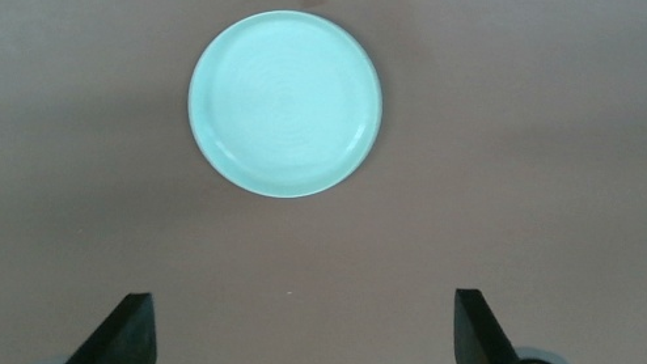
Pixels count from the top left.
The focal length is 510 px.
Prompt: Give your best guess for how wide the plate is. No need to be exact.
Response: 191mm

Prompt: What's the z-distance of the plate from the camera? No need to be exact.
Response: 508mm

